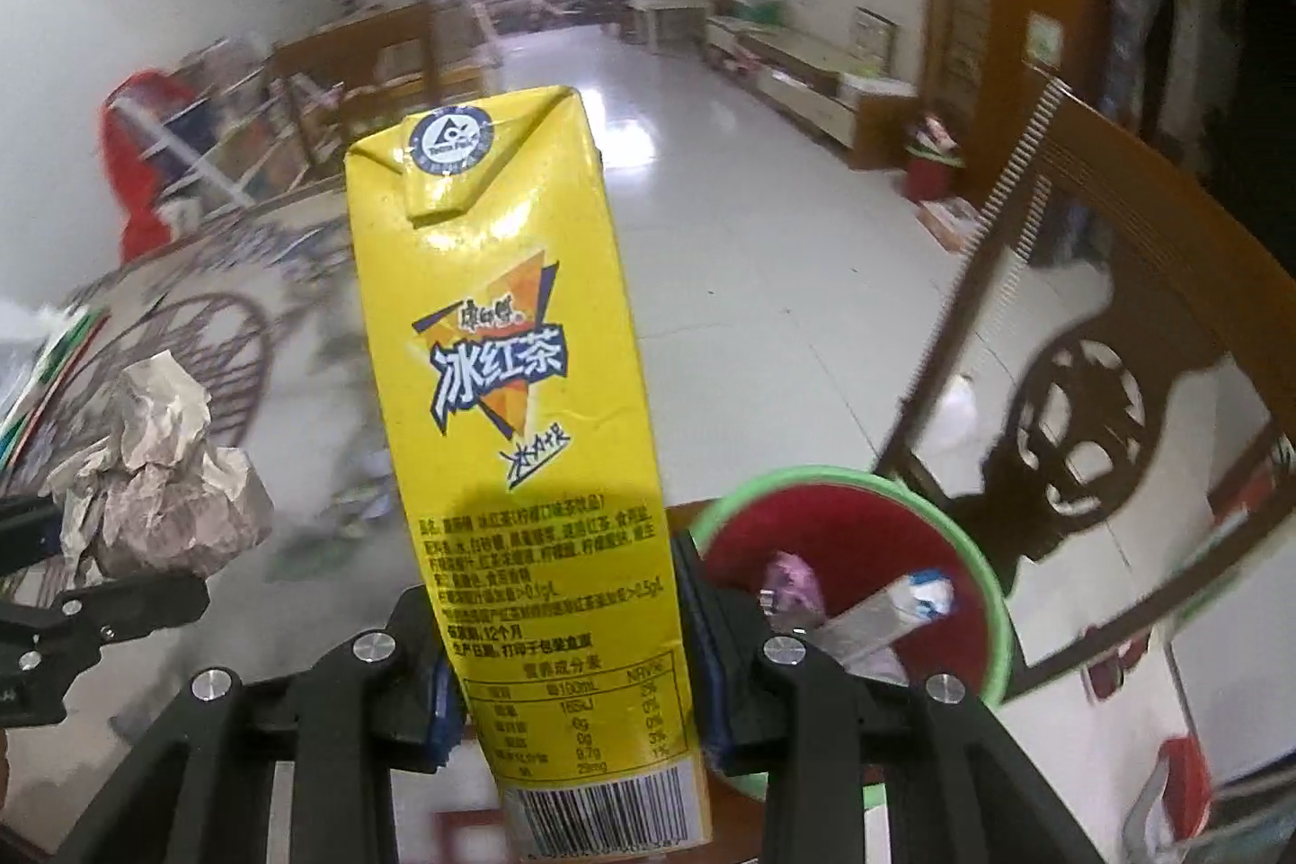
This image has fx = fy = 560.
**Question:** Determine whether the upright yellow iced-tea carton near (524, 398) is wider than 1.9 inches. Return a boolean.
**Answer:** false

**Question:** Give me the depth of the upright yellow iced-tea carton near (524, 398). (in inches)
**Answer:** I'd estimate 2.8 inches.

